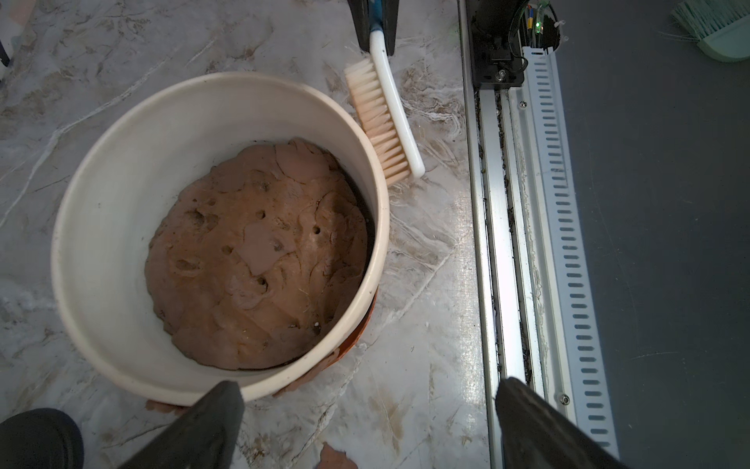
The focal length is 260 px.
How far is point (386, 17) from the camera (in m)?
0.166
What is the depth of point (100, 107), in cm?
39.5
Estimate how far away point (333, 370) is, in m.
0.295
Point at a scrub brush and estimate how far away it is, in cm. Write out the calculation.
Location: (373, 92)
Edges: (357, 114), (401, 100)
Size in pixels = √((401 − 357)² + (114 − 100)²) = 46 px
Actual size ≈ 3.3 cm
Distance = focal length × actual size / size in pixels = 260 × 3.3 / 46 = 18.7 cm
